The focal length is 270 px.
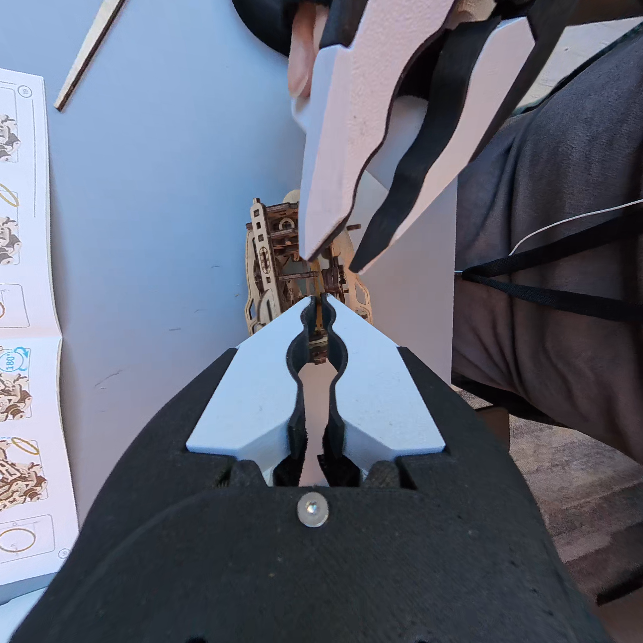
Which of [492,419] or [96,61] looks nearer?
[96,61]

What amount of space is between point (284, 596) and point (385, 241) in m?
0.114

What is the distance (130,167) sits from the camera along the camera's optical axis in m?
0.173

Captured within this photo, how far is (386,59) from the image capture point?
2.99 inches

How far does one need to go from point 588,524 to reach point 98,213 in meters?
2.470

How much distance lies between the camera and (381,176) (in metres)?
0.224

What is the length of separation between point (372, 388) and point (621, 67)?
310 millimetres

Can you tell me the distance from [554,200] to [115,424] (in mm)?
371

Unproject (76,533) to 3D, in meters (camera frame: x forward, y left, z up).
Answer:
(0.177, 0.160, -0.139)

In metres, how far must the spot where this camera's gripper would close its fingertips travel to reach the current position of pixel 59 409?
0.174

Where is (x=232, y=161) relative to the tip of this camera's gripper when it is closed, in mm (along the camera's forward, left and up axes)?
(37, 62, 98)

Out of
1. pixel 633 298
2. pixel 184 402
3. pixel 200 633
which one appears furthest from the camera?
pixel 633 298

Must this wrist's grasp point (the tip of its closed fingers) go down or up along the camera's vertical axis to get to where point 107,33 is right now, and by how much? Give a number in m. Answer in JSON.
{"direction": "up", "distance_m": 0.161}

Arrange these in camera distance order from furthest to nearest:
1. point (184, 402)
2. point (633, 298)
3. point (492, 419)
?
point (492, 419) → point (633, 298) → point (184, 402)

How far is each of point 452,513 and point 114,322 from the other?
20.6 cm

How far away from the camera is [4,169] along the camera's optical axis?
0.153m

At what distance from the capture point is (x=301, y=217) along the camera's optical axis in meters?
0.105

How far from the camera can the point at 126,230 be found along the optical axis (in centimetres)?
17.5

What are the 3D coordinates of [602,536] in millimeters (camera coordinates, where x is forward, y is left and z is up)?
(1580, -1645, -1258)

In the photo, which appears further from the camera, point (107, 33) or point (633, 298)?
point (633, 298)

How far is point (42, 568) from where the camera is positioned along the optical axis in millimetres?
173

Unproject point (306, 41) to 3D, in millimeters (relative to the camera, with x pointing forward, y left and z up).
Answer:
(93, 5, 97)

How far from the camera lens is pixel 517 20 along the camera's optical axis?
0.089 meters

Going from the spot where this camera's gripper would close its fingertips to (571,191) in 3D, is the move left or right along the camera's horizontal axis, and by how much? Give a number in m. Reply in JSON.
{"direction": "right", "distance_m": 0.195}

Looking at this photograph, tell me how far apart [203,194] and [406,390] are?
0.609 feet

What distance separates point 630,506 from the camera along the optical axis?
5.394 feet
